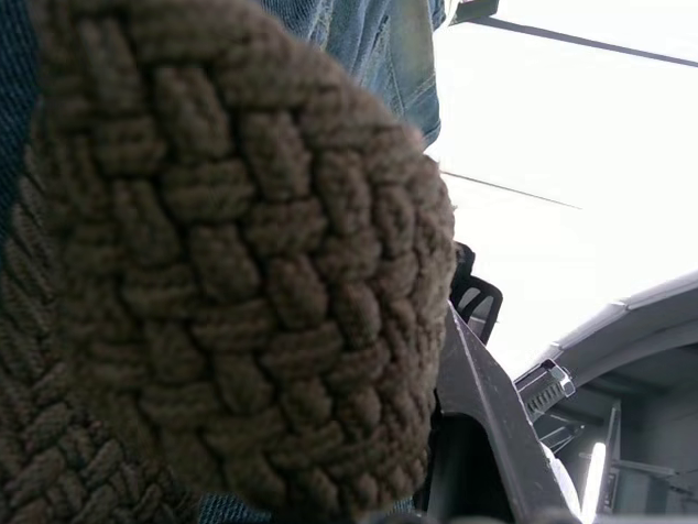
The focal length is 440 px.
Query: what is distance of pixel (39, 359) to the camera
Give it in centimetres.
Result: 6.3 cm
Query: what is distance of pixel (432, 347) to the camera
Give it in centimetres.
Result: 6.1 cm
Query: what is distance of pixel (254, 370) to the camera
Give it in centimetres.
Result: 5.4 cm
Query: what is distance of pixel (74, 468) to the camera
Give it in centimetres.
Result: 6.3 cm
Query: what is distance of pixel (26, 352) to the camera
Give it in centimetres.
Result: 6.3 cm
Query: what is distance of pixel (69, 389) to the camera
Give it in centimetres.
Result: 6.3 cm
